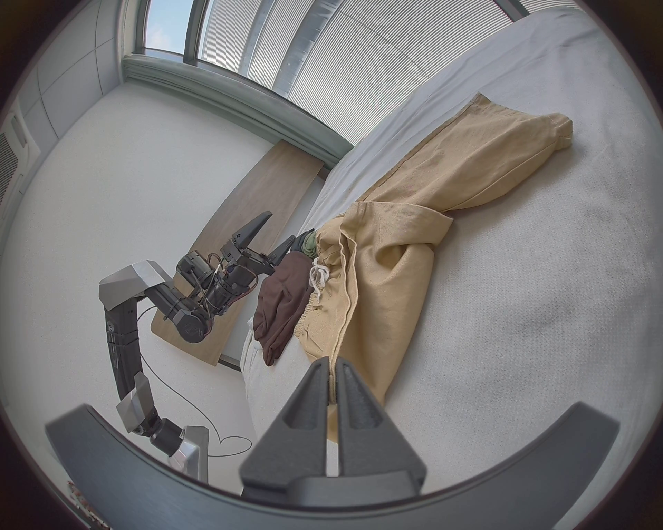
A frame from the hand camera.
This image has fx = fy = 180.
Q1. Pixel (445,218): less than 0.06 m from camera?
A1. no

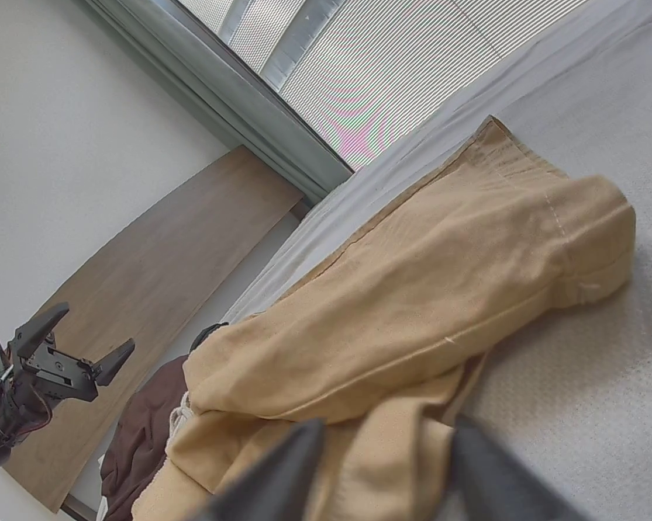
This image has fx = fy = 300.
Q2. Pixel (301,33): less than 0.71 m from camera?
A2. no

